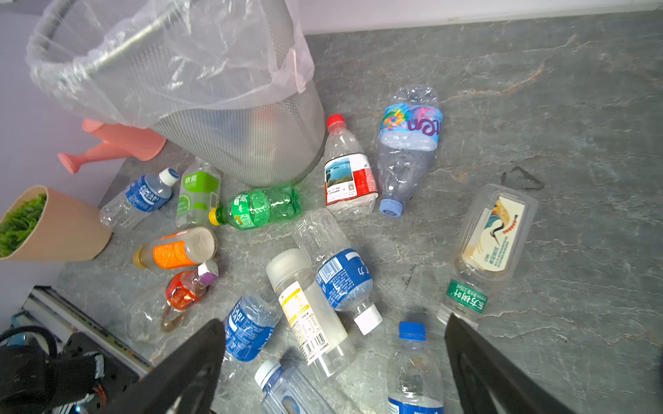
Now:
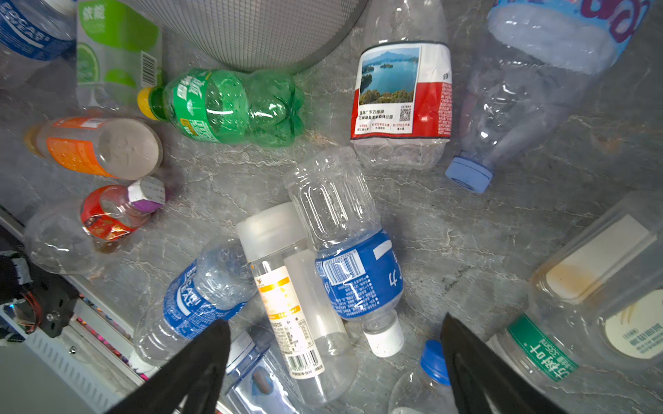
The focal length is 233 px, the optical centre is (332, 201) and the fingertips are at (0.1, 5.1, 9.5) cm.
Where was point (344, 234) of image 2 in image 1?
[328, 251]
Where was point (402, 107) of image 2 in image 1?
[348, 183]
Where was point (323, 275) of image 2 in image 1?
[320, 281]
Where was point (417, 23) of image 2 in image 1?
[346, 148]
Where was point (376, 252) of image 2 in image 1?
[347, 256]
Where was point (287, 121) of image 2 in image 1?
[291, 205]
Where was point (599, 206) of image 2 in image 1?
[468, 207]
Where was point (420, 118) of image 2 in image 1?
[359, 186]
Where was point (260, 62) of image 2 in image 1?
[275, 182]
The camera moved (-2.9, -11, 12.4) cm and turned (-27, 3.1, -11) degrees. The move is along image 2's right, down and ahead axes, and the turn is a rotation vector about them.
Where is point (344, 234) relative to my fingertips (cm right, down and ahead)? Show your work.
Same point in image 1: (328, 251)
Lens distortion: small
Corrected for the turn = (328, 251) rotated by (27, -3.1, 11) degrees = (316, 137)
Disparity in y = 137 - 234 = -97 px
Pixels from centre = 137 - 201 = -64 px
Depth = (focal length · move down - pixels from centre · move ahead) / disparity = (233 · (-11) - (-64) · 12.4) / (-97) = (-2563 - (-793.6)) / (-97) = -1769.4 / (-97) = 18.2 cm
Right of the camera ≈ 0.9 cm
Down from the camera ≈ 2.4 cm
From the fingertips = (right, down, depth) - fingertips = (0.9, 2.4, 18.2) - (0.1, 5.1, 9.5) = (0.8, -2.7, 8.7) cm
If I closed now, would that point be between the fingertips? no
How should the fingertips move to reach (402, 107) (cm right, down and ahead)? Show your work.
Same point in image 1: (348, 183)
Lens distortion: small
Corrected for the turn = (348, 183) rotated by (27, -3.1, 11) degrees = (352, 63)
Disparity in x = 352 - 402 = -50 px
Pixels from centre = 352 - 332 = 20 px
Depth = (focal length · move right - pixels from centre · move ahead) / disparity = (233 · (-2.9) - 20 · 12.4) / (-50) = (-675.7 - 248) / (-50) = -923.7 / (-50) = 18.5 cm
Right of the camera ≈ 5.5 cm
Down from the camera ≈ -7.0 cm
From the fingertips = (right, down, depth) - fingertips = (5.5, -7.0, 18.5) - (0.1, 5.1, 9.5) = (5.4, -12.1, 9.0) cm
If I closed now, would that point be between the fingertips? no
